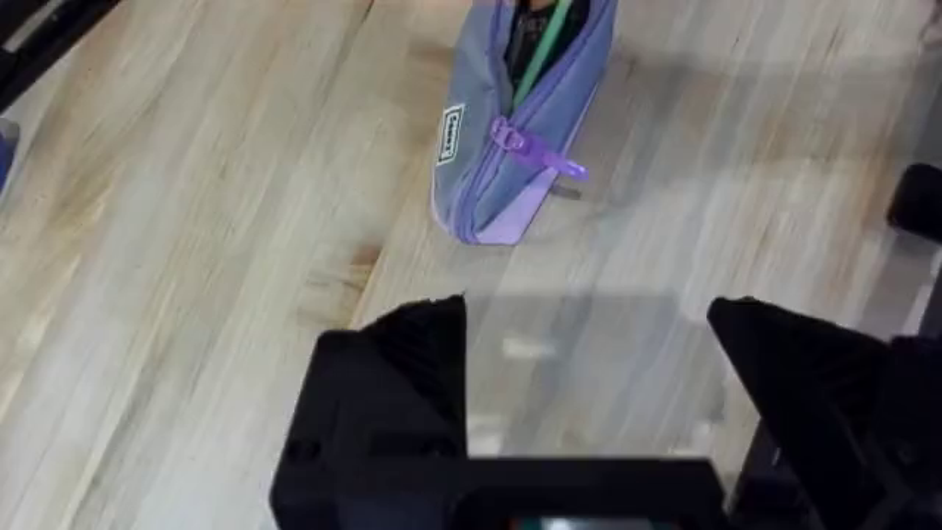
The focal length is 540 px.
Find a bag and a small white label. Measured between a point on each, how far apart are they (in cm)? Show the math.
Bag: pixel (502, 161), depth: about 31.2 cm
Small white label: pixel (452, 117), depth: about 35.5 cm
Difference across the image: about 4.9 cm
Depth difference = 35.5 - 31.2 = 4.3 cm
Straight-line distance = sqrt(difference across the image^2 + depth difference^2) = sqrt(4.9^2 + 4.3^2) = 6.5 cm
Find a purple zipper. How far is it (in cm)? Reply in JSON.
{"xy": [524, 111], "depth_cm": 30.2}
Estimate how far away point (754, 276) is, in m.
0.369
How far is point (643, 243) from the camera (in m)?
0.381
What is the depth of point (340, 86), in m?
0.424
